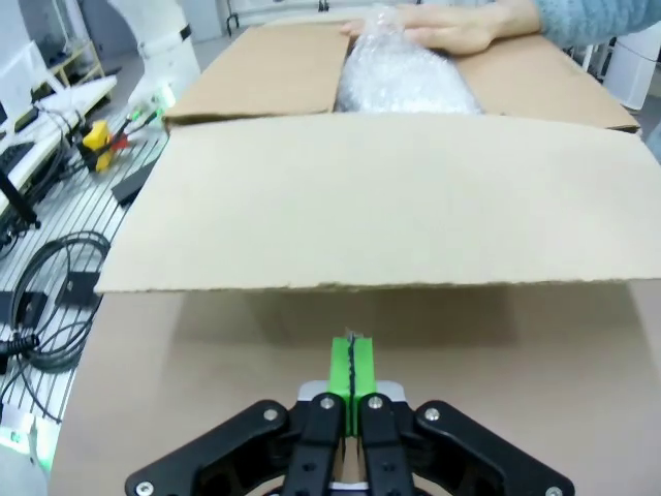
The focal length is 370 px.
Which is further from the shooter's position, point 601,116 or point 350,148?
point 601,116

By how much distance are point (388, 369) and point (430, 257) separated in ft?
0.326

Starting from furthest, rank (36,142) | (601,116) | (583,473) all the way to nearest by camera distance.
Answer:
(36,142)
(601,116)
(583,473)

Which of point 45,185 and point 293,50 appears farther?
point 45,185

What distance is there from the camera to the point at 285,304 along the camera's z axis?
256 millimetres

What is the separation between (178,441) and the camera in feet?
0.644

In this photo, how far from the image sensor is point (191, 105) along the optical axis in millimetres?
236

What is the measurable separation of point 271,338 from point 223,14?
13.727 ft

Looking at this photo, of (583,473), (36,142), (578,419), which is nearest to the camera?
(583,473)

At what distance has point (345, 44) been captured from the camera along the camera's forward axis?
319mm

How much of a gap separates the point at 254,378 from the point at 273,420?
5.30 inches

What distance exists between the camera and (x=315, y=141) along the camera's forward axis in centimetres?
20.0

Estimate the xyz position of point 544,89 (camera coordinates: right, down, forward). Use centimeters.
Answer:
(17.9, -14.0, 25.1)

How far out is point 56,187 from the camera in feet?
2.140

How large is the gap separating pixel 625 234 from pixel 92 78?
372.3 centimetres

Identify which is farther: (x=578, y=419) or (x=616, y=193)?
(x=578, y=419)

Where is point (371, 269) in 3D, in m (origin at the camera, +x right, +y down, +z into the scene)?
(0.016, 0.005, 0.149)

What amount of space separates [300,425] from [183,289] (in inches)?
3.30

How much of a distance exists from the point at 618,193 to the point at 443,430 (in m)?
0.168

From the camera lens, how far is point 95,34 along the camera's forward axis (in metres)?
3.472

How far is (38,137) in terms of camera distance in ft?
2.287

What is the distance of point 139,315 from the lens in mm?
257

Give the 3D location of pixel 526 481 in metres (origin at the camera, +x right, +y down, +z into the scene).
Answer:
(0.045, 0.052, 0.065)
